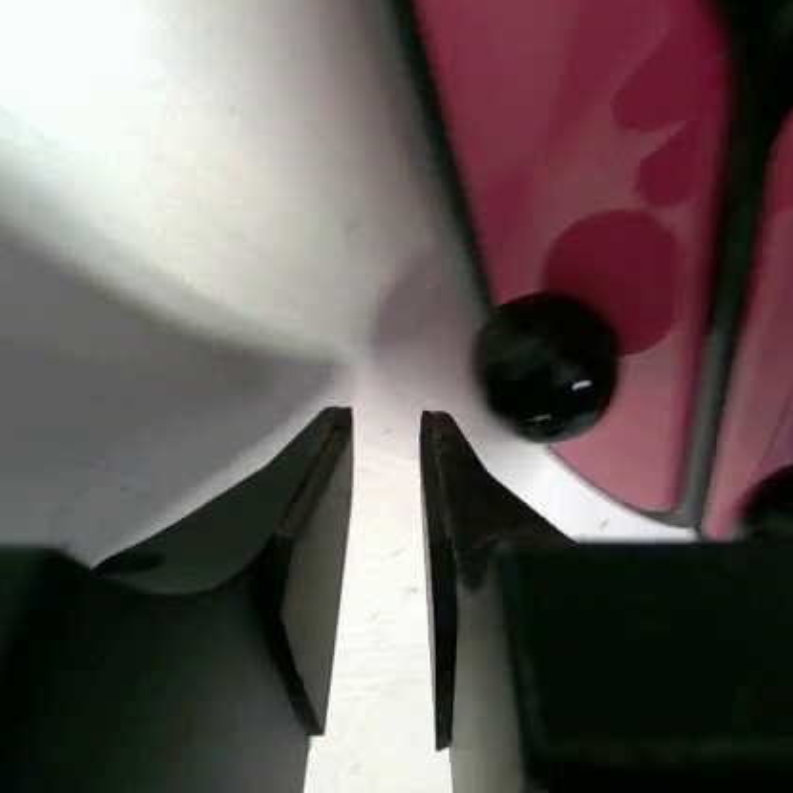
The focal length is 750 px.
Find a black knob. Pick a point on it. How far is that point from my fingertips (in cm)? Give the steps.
Where the fingertips would meet: at (384, 426), depth ≈ 14.9 cm
Black knob: at (547, 352), depth ≈ 13.7 cm
Forward = object depth - fingertip depth = 13.7 - 14.9 = -1.2 cm
Right of the fingertips ≈ 3.0 cm
Down from the fingertips ≈ -1.5 cm
Distance = √(forward² + right² + down²) = √((-1.2)² + 3.0² + (-1.5)²) = 3.6 cm
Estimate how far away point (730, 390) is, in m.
0.129
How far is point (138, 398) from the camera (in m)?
0.121
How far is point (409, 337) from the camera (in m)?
0.172
